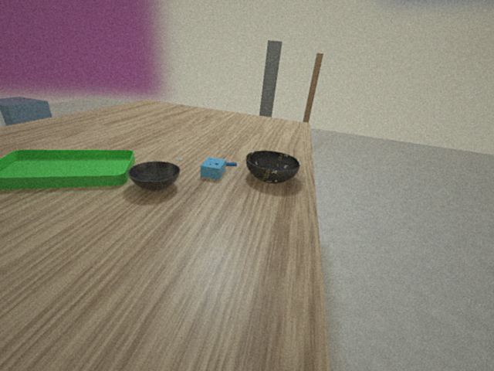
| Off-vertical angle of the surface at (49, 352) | 90° |
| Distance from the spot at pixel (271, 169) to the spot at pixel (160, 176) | 29.7 cm |
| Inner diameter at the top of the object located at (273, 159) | 14.1 cm |
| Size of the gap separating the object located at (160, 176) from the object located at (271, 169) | 16.7 cm |
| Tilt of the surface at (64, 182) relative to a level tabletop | 90° |
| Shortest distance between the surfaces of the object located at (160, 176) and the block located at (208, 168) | 5.6 cm |
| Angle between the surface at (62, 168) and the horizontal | 0° |
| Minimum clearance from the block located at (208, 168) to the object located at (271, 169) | 5.4 cm |
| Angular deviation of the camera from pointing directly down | 62° |
